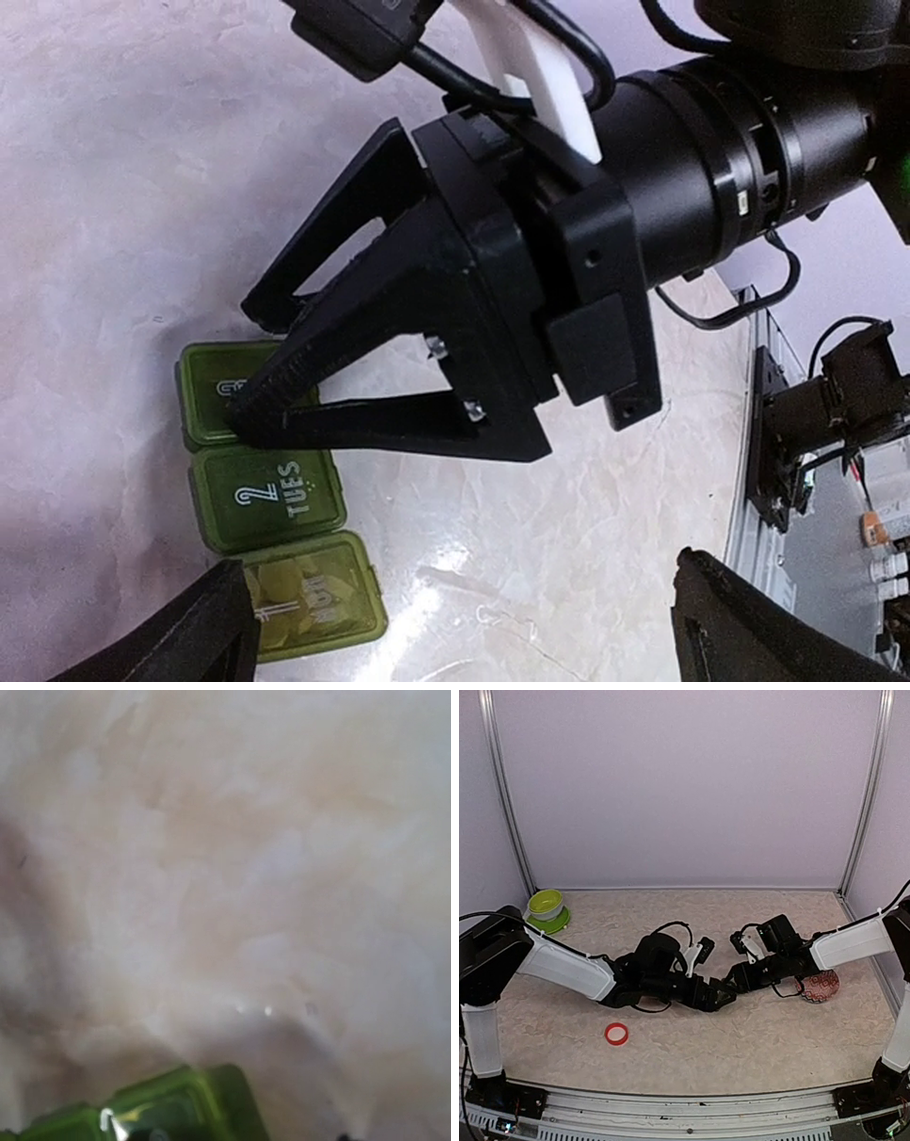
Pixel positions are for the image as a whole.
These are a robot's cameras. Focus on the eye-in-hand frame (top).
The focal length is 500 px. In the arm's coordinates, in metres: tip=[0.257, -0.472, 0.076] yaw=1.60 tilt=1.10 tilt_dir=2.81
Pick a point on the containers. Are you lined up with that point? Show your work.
Containers: at (267, 498)
Going straight down, the gripper lands at: (386, 593)
Offset right in the image ~ -0.031 m
Offset up in the image ~ 0.023 m
Image right, in the arm's axes = (cos(yaw), sin(yaw)) = (cos(1.60), sin(1.60)) = (-0.029, 1.000)
Image up, in the arm's axes = (-sin(yaw), cos(yaw)) = (-1.000, -0.029)
Move = offset right * image right + offset up * image up = -0.031 * (-0.029, 1.000) + 0.023 * (-1.000, -0.029) = (-0.022, -0.032) m
Goal = tip + move = (0.257, -0.472) + (-0.022, -0.032) = (0.235, -0.504) m
Distance to move = sqrt((-0.022)**2 + (-0.032)**2) = 0.039 m
Lined up (within 0.02 m)? 0.039 >= 0.02, so no
